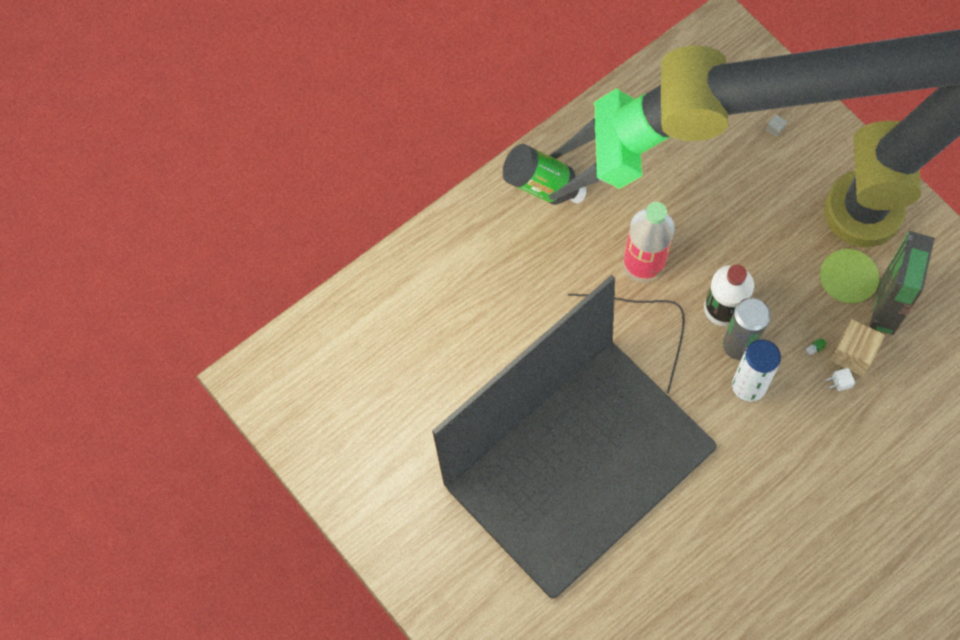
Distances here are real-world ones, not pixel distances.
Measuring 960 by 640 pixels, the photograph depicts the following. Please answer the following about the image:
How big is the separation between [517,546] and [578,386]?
0.880 feet

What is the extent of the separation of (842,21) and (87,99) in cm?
175.3

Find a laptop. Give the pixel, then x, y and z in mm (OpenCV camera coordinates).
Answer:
[567,447], at (132, 192, 2479)

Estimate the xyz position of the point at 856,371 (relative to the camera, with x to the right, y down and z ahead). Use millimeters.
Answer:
(580, 79, 2534)

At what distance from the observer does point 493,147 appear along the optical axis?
12.154ft

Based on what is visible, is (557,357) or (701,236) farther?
(701,236)

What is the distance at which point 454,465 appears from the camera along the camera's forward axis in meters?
2.407

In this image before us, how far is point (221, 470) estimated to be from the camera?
3.413 m

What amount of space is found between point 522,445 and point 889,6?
1885 millimetres

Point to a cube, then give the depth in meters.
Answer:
(857, 348), 2.498 meters

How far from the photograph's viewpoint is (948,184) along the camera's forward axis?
144.89 inches

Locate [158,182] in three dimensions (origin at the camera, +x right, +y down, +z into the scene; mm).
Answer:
(-716, -306, 3663)

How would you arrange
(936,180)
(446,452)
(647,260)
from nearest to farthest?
1. (446,452)
2. (647,260)
3. (936,180)

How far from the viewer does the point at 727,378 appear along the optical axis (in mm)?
2537

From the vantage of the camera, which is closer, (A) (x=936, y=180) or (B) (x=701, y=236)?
(B) (x=701, y=236)

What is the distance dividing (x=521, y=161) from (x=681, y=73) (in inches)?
12.27

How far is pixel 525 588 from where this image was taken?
241.0 centimetres

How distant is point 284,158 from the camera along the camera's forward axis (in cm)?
368.9

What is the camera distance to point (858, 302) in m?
2.584
